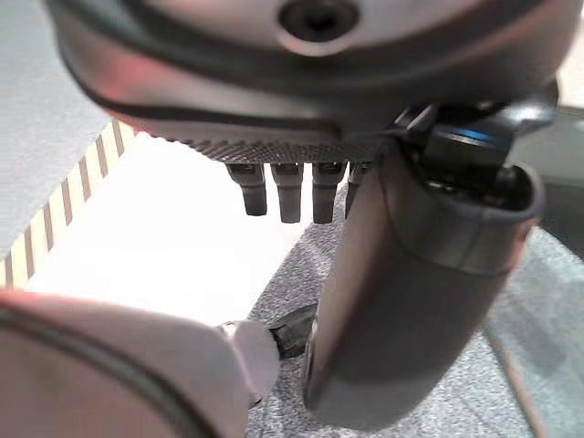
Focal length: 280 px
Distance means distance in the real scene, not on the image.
est. distance point x=377, y=292 to point x=90, y=334: 10 cm
nearest to cam (point x=349, y=411|point x=240, y=118): point x=240, y=118
point x=273, y=245–point x=15, y=224 distance: 55 cm
depth of point x=15, y=224: 58 cm
Distance (point x=349, y=411, point x=373, y=255): 5 cm
